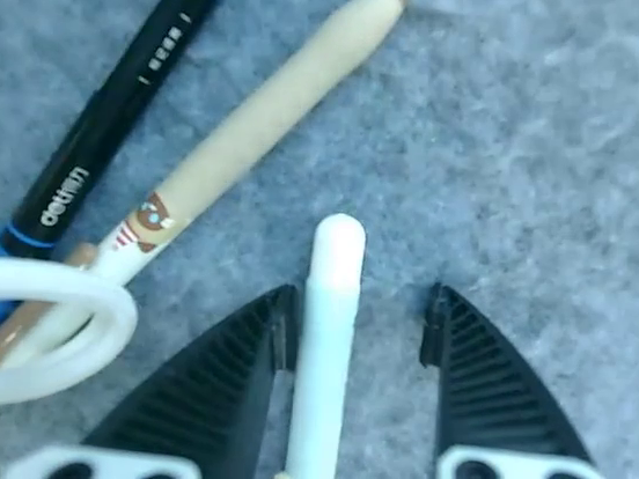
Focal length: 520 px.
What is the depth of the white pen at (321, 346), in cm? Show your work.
True size ≈ 1.2 cm
Edges: (299, 344), (351, 350)
Apparent size = √((351 − 299)² + (350 − 344)²) = 52 px
Depth = focal length × true size ÷ apparent size = 520 × 1.2 ÷ 52 = 12.0 cm
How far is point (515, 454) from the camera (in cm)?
7.8
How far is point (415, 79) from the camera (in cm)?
11.1
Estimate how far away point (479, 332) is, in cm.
10.3
